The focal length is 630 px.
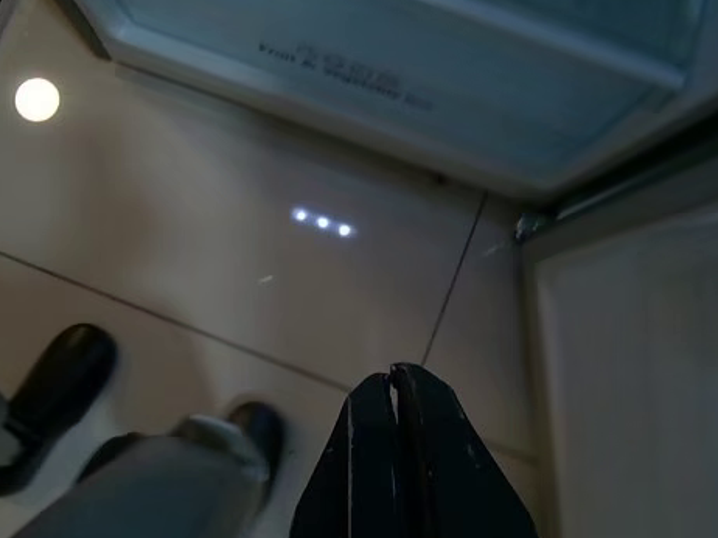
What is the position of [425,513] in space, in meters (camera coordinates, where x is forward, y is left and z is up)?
(0.070, -0.007, -0.028)

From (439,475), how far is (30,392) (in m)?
0.646

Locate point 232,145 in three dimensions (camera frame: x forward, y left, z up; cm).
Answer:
(68.4, 14.1, 13.7)

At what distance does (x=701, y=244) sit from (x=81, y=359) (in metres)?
0.561

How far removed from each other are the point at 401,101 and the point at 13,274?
0.449m

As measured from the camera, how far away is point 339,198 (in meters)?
0.690

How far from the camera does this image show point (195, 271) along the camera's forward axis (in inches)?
26.41

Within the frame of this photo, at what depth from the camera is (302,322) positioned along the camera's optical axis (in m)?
0.675

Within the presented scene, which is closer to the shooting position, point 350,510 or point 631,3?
point 350,510

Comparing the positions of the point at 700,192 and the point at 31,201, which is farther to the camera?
the point at 31,201

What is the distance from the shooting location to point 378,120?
24.44 inches

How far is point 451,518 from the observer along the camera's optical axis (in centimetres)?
6.9

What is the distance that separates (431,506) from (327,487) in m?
0.014

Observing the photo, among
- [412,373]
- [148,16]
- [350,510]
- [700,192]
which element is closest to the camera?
[350,510]

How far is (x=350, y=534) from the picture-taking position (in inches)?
2.65

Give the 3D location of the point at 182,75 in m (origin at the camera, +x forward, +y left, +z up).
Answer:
(0.659, 0.189, 0.207)

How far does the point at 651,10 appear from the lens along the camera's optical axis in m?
0.431

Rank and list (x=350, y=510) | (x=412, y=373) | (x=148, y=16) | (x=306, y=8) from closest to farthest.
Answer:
(x=350, y=510), (x=412, y=373), (x=306, y=8), (x=148, y=16)

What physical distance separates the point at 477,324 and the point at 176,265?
1.104 feet

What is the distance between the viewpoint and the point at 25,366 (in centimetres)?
64.4

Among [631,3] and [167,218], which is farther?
[167,218]

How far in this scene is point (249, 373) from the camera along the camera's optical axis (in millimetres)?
667

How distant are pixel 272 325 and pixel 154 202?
0.187m
